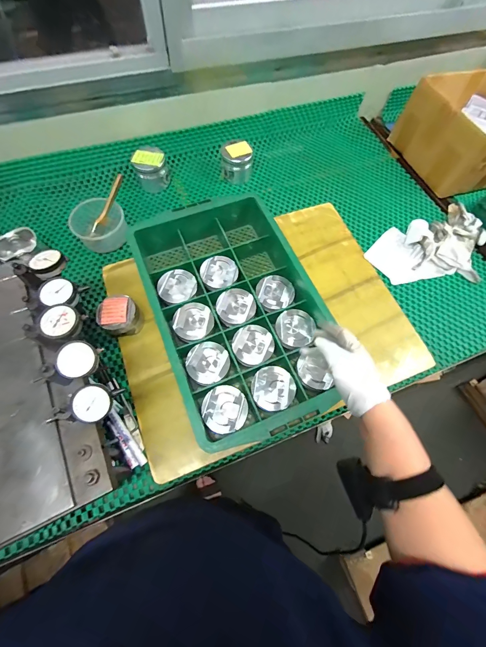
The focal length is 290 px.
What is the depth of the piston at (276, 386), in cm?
56.6
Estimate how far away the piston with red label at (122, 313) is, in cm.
63.9
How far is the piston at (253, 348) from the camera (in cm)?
59.8
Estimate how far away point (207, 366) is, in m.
0.56
